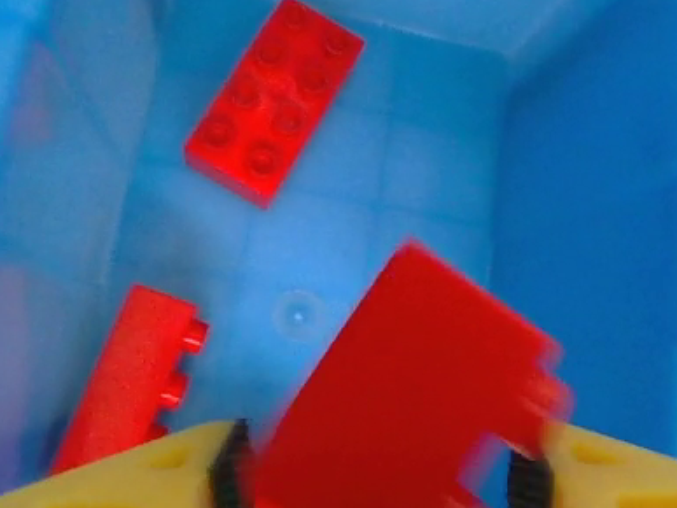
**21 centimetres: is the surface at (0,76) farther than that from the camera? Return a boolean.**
False

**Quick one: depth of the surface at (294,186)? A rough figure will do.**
Approx. 23 centimetres

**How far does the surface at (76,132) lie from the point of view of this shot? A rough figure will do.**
Approx. 16 centimetres

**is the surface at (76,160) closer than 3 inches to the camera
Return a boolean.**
False

